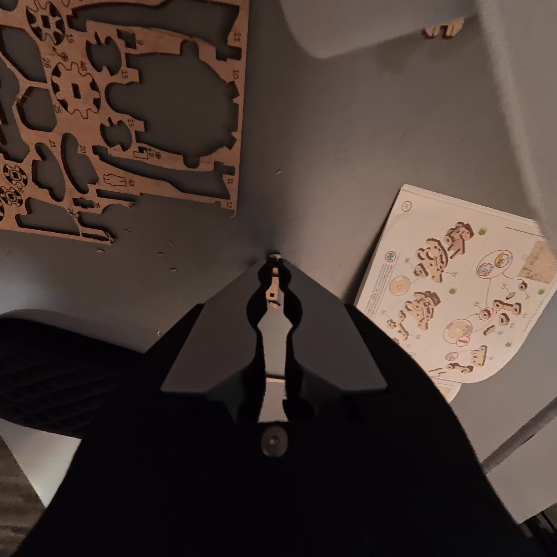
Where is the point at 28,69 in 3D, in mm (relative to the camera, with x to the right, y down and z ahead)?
(-126, -105, 117)

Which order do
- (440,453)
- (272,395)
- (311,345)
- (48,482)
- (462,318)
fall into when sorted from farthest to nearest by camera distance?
(48,482)
(272,395)
(462,318)
(311,345)
(440,453)

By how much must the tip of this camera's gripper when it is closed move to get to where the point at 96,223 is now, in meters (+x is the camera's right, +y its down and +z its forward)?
(-0.119, -0.023, 0.001)

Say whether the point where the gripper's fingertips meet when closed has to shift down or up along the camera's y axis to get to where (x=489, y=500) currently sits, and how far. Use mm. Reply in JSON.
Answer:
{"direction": "down", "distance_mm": 56}

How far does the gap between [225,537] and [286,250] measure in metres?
0.142

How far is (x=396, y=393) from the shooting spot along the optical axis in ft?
0.207

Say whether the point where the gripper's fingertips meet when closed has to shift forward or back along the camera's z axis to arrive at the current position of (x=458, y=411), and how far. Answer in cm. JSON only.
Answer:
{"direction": "forward", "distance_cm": 9.7}

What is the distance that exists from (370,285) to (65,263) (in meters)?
0.220

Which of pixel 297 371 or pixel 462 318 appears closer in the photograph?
pixel 297 371

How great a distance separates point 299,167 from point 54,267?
0.188 metres

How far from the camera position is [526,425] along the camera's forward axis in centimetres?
26.2

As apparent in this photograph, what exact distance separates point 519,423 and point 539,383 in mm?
67

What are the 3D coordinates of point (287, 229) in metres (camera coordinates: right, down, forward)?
(0.006, -0.033, 0.158)

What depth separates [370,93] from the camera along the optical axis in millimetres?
123

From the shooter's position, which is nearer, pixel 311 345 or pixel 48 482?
pixel 311 345

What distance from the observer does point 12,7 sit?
0.107 m

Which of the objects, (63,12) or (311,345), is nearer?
(311,345)

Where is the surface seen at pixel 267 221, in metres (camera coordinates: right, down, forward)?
(-0.007, -0.038, 0.155)

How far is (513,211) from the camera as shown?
0.152 m

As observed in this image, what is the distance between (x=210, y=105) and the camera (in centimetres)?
12.5

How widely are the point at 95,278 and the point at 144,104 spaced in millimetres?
124

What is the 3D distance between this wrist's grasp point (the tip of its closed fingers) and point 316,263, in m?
0.034

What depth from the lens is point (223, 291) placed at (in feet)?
0.337

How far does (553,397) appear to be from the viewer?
23.9cm

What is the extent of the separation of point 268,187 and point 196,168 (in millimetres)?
43

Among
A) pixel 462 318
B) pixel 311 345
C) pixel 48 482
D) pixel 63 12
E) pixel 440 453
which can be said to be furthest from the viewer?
pixel 48 482

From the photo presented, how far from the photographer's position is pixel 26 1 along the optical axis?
105 millimetres
